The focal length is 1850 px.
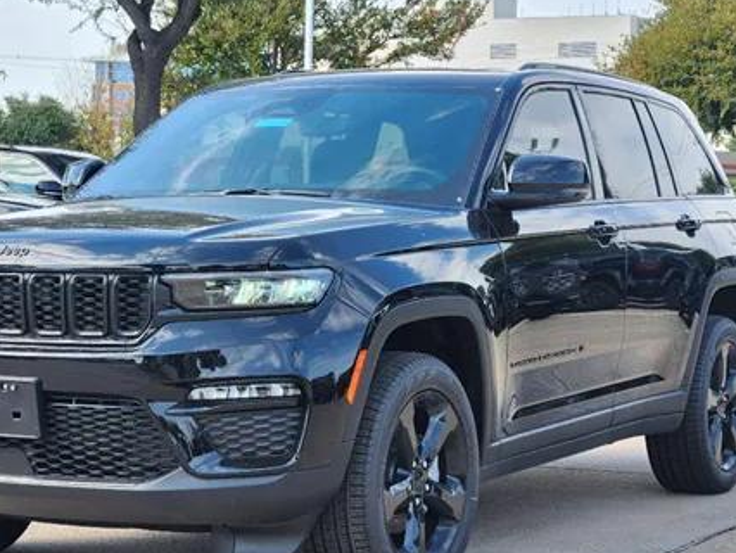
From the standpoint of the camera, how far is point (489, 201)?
6359mm

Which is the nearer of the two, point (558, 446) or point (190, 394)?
point (190, 394)

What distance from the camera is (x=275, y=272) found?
17.3 feet

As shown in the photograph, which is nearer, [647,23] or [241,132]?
[241,132]

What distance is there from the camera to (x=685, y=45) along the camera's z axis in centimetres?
5146

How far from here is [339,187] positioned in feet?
21.2

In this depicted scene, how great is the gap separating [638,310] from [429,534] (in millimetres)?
1848

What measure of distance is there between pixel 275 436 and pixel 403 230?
0.91 m

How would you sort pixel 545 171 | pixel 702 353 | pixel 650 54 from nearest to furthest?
1. pixel 545 171
2. pixel 702 353
3. pixel 650 54

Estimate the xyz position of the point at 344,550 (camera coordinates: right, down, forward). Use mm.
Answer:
(-69, 814, 5491)

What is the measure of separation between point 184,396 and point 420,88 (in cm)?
207

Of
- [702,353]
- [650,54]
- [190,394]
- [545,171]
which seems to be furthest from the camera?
[650,54]

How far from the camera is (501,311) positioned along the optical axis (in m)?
6.25

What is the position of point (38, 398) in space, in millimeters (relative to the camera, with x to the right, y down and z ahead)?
(-946, 350, 5290)

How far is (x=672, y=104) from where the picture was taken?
27.9 ft

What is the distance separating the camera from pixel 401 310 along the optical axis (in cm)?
563

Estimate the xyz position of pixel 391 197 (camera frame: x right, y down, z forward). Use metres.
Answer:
(0.08, -0.27, 6.34)

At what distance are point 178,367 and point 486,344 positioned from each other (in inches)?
52.0

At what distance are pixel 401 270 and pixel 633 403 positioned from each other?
6.58 ft

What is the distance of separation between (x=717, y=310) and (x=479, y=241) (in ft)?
8.77

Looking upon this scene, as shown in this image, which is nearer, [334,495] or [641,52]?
[334,495]

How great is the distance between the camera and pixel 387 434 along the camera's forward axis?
5519mm

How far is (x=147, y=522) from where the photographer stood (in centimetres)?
532
